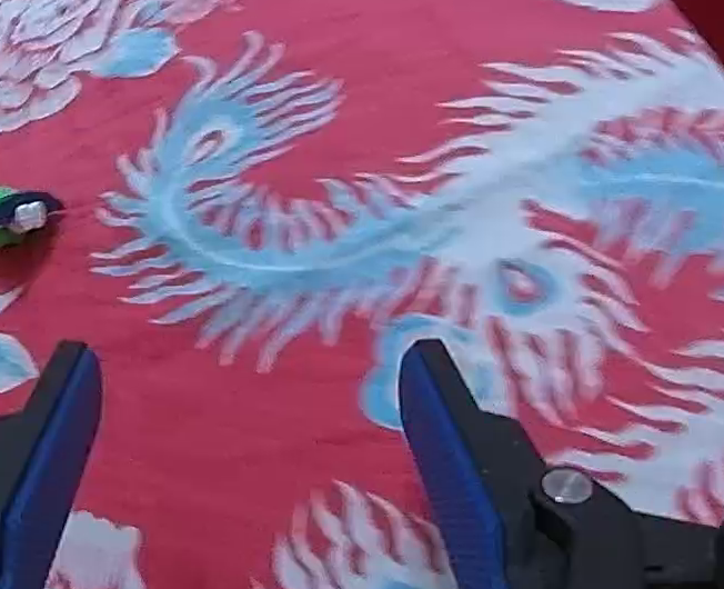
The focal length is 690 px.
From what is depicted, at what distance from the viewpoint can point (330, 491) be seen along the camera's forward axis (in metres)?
0.154

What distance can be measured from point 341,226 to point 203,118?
0.069m

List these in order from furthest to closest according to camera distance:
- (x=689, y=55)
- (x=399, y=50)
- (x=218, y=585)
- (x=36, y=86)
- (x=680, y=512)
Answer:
1. (x=36, y=86)
2. (x=399, y=50)
3. (x=689, y=55)
4. (x=218, y=585)
5. (x=680, y=512)

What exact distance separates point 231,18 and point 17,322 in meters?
0.134

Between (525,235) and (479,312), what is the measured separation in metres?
0.023

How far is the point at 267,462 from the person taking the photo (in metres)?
0.161

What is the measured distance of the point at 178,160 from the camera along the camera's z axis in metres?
0.210

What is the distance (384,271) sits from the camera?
17.4cm

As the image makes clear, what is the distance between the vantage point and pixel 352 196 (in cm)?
18.6

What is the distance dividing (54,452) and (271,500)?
73 millimetres

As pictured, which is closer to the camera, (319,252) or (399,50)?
(319,252)

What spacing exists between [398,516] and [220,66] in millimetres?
161

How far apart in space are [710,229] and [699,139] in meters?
0.026

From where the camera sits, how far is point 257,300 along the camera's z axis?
0.181 meters

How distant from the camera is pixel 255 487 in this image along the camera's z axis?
15.9cm

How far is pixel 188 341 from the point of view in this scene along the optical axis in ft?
0.594

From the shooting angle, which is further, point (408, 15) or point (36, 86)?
point (36, 86)

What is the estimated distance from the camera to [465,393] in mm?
108

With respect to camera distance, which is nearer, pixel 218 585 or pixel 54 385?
pixel 54 385

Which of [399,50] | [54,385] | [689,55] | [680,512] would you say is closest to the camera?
[54,385]

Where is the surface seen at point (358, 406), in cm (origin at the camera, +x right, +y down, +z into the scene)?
(0.0, 2.7, 16.1)

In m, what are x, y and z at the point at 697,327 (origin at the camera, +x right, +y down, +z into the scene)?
(0.078, 0.010, 0.144)

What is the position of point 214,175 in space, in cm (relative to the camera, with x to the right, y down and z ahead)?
(-4.5, -3.6, 20.4)
